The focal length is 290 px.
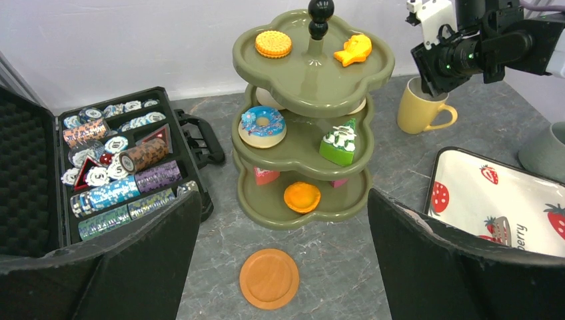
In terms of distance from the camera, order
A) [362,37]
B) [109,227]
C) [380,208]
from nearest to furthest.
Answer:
1. [380,208]
2. [362,37]
3. [109,227]

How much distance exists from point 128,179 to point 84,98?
0.347m

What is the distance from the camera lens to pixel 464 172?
0.566 meters

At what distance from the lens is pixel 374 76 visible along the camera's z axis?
34.4 cm

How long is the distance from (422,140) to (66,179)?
26.62 inches

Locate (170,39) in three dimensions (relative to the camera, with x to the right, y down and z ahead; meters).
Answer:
(-0.244, -0.255, 0.599)

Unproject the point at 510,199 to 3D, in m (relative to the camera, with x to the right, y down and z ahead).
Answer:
(0.416, 0.071, 0.532)

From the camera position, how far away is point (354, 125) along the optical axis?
42.1 cm

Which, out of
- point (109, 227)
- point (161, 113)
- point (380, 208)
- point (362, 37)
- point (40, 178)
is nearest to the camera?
point (380, 208)

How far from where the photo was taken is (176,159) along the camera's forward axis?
504 mm

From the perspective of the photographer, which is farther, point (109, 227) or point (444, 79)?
point (444, 79)

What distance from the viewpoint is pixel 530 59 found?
0.337 m

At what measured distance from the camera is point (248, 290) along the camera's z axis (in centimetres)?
41.9

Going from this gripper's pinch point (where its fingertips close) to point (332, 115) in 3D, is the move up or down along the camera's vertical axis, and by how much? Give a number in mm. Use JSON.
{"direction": "up", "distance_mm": 69}

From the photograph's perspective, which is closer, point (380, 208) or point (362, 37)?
point (380, 208)

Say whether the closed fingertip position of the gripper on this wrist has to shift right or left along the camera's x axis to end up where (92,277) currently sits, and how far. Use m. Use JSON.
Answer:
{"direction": "left", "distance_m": 0.043}

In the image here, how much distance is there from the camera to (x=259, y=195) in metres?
0.517

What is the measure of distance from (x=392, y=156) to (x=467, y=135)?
194 mm

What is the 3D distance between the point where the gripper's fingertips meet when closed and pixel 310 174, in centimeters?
25.1

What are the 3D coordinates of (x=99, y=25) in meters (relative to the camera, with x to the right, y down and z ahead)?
(-0.362, -0.262, 0.551)

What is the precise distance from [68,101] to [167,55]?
0.266 metres

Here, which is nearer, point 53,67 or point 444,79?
point 444,79

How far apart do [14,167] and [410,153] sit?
0.692 m

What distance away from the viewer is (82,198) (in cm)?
43.5

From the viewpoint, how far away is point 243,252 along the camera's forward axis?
0.460 m

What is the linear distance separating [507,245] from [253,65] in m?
0.499

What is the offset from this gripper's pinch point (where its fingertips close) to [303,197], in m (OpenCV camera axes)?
(0.030, 0.044, 0.344)
